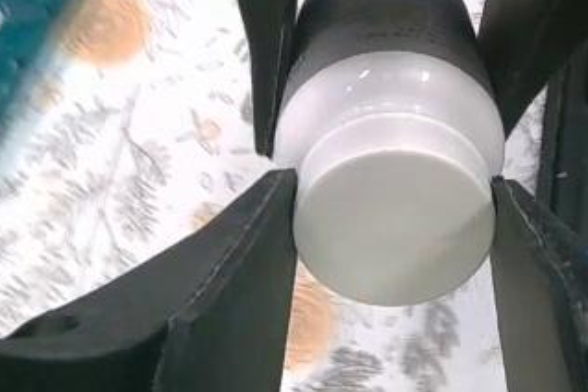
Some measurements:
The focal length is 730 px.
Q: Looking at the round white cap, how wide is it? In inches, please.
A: 1.5 in
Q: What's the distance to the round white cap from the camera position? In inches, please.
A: Somewhere near 5.4 in.
